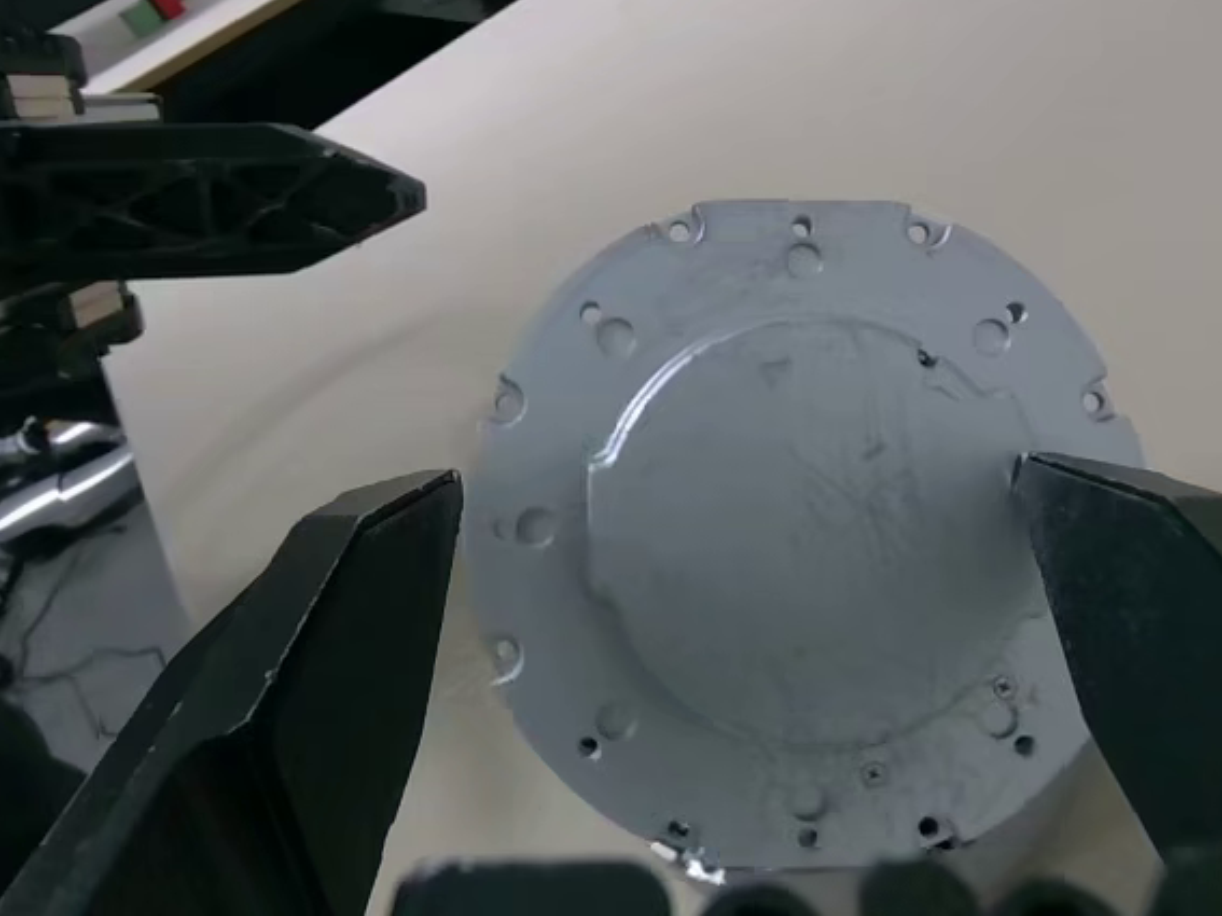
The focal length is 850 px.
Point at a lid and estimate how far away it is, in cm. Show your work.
Position in the image: (789, 529)
Opposite edges: (803, 201), (803, 867)
Span in pixels = 867 - 201 = 666 px
Real span: about 7.7 cm
Distance from the camera = focal length * real span / span in pixels = 850 * 7.7 / 666 = 9.8 cm
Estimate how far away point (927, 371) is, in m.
0.10
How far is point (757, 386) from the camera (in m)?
0.10
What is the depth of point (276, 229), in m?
0.15
